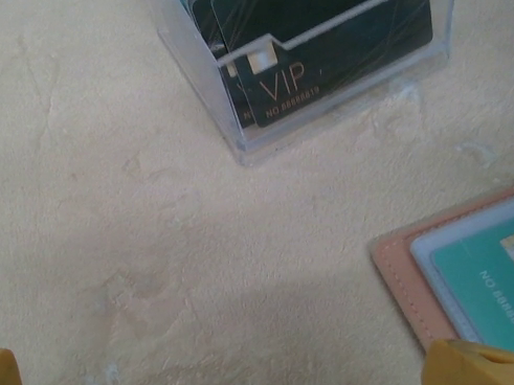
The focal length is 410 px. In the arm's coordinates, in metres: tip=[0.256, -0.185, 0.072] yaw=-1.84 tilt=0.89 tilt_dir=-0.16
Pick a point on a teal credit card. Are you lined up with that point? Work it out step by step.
Teal credit card: pixel (495, 270)
Where the gripper would land if lowered straight down: (237, 374)
Offset right in the image ≈ 0.089 m
Offset up in the image ≈ 0.032 m
Image right, in the arm's axes = (cos(yaw), sin(yaw)) = (cos(-1.84), sin(-1.84)) = (-0.266, -0.964)
Image up, in the arm's axes = (-sin(yaw), cos(yaw)) = (0.964, -0.266)
Move = offset right × image right + offset up × image up = 0.089 × (-0.266, -0.964) + 0.032 × (0.964, -0.266) = (0.007, -0.094) m
Goal = tip + move = (0.256, -0.185) + (0.007, -0.094) = (0.263, -0.279) m
Distance to move = √(0.007² + (-0.094)²) = 0.094 m
Lined up (within 0.02 m)? 0.094 ≥ 0.02, so no
